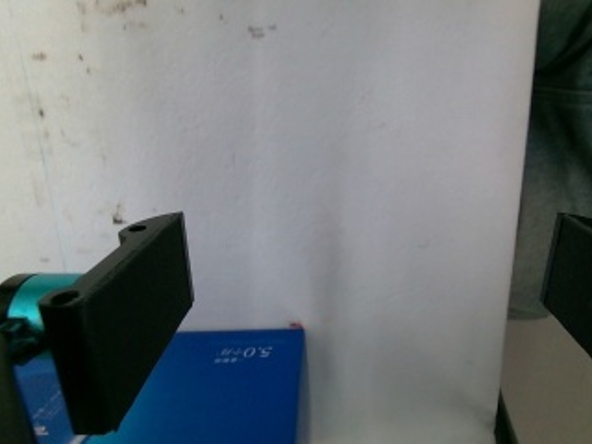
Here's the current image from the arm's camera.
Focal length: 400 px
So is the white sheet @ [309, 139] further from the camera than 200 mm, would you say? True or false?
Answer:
True
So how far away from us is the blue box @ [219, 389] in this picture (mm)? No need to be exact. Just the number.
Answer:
221
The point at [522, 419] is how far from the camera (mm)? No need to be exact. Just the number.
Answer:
1029
